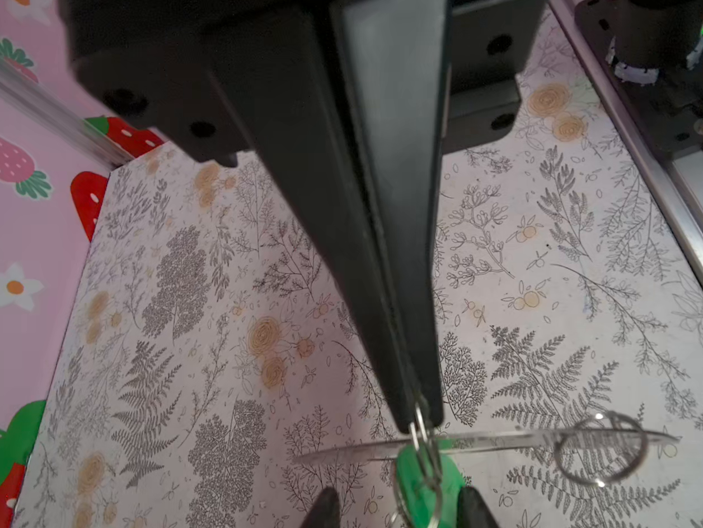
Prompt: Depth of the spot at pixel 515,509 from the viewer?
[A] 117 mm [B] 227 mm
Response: B

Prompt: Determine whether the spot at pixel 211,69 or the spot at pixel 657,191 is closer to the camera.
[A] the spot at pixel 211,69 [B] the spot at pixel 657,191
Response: A

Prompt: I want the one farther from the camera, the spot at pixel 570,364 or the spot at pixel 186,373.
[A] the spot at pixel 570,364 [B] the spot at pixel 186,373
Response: B

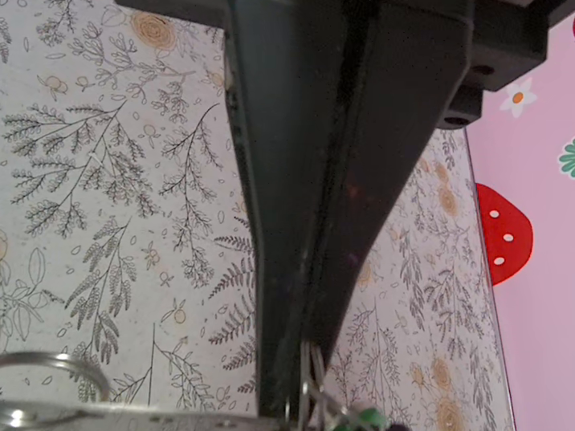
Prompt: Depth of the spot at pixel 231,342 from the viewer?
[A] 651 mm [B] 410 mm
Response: B

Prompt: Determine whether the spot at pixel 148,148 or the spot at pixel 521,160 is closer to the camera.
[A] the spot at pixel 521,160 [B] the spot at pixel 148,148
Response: B

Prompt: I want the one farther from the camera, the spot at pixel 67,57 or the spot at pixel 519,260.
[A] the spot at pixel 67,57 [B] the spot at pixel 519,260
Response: B

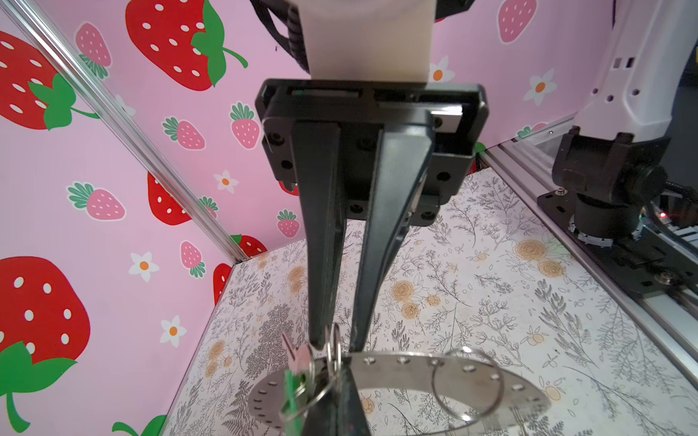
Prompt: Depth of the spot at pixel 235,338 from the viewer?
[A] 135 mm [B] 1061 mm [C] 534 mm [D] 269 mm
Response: C

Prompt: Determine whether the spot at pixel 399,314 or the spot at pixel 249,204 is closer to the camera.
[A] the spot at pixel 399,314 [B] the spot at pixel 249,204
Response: A

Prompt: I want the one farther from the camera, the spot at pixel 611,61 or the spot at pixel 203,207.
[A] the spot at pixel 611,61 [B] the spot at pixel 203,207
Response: B

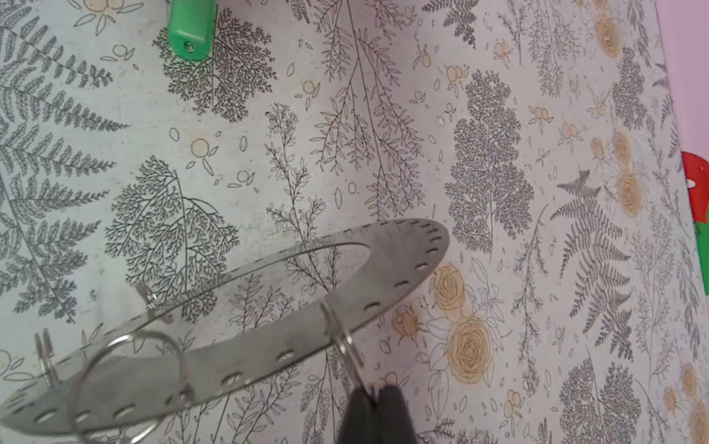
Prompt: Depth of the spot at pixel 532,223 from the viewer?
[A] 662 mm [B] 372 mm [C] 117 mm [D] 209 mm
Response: B

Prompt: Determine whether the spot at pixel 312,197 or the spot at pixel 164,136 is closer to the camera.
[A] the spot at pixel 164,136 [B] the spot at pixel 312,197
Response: A

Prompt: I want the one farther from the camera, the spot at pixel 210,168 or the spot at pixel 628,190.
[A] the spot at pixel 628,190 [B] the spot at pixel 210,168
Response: A

